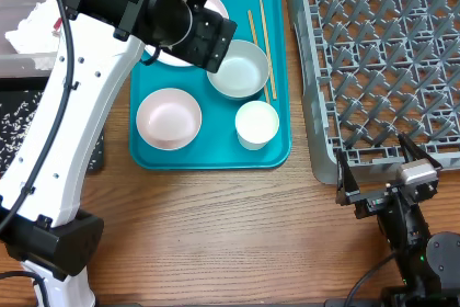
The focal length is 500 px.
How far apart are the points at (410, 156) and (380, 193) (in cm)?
9.9
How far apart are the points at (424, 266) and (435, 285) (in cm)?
2.3
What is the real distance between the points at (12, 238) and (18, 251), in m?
0.022
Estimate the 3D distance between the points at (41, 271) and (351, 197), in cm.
40.8
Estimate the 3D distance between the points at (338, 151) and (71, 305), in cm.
41.9
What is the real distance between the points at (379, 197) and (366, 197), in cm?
1.7
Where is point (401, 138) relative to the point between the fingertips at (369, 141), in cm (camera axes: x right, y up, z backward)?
4.7, 0.5, 0.0
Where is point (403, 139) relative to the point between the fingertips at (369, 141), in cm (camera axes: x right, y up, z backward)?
4.8, 0.4, 0.7
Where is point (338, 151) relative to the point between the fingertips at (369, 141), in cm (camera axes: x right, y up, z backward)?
-4.8, -1.4, 0.9
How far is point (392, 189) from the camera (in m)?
0.681
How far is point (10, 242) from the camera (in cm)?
47.4
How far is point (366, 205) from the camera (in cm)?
67.6
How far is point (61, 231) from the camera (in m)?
0.424
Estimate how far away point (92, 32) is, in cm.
41.4
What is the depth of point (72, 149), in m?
0.417
